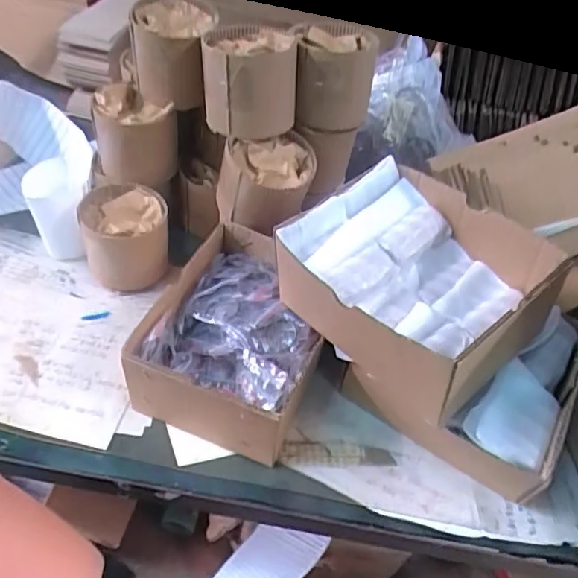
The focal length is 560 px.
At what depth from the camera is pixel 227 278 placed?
0.560 metres

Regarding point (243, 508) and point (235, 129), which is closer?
point (243, 508)

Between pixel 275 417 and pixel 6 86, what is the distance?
0.588 m

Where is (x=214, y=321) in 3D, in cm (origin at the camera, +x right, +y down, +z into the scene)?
(-7.1, 3.1, 53.3)

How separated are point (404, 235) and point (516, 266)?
0.103 metres

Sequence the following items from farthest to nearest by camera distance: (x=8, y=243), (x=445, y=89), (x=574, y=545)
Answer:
1. (x=445, y=89)
2. (x=8, y=243)
3. (x=574, y=545)

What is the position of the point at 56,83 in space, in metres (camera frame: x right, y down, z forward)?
(-0.380, -0.337, 0.916)

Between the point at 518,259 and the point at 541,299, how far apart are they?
0.217 feet

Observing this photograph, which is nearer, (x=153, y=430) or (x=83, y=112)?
(x=153, y=430)

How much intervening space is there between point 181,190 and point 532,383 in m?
0.432

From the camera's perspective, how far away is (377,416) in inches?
21.93

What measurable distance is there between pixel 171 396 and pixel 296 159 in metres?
0.271

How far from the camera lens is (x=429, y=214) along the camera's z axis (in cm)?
51.2

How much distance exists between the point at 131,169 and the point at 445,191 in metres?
0.382

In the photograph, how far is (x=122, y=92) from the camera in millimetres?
628

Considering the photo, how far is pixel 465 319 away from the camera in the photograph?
491 millimetres

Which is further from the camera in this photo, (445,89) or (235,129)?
(445,89)

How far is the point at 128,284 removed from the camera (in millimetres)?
648

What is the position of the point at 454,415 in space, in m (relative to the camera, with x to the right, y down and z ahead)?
(0.136, 0.104, 0.460)

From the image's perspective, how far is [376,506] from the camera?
497 mm

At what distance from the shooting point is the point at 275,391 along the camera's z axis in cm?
49.5

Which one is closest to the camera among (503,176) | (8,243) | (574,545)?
(574,545)

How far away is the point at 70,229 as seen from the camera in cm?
63.0
